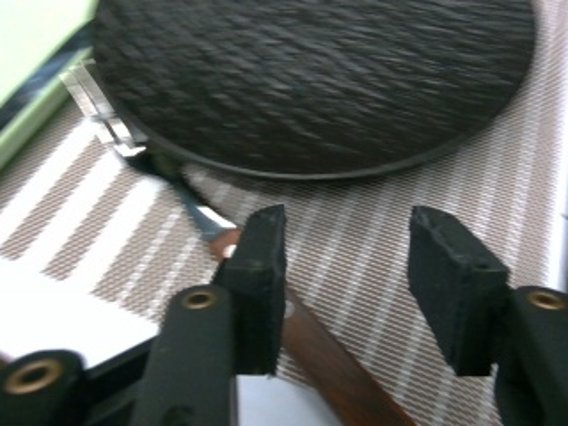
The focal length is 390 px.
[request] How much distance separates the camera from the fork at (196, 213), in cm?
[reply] 15.6 cm.
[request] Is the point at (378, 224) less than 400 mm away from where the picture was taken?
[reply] Yes.
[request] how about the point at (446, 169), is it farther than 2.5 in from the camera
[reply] Yes.
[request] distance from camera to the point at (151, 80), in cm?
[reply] 17.0 cm.
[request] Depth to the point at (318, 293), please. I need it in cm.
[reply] 13.7 cm.
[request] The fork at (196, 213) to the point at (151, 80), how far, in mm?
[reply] 63 mm.
